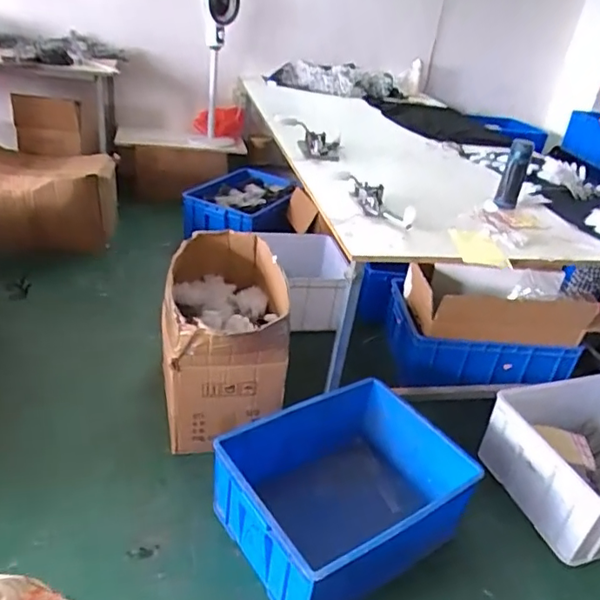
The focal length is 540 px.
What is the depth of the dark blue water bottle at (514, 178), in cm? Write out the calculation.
Opposite edges: (525, 140), (502, 209)
Real size ≈ 22.0 cm
Size in pixels = √((525 - 502)² + (209 - 140)²) = 73 px
Distance = focal length · real size / size in pixels = 540 · 22.0 / 73 = 162.7 cm
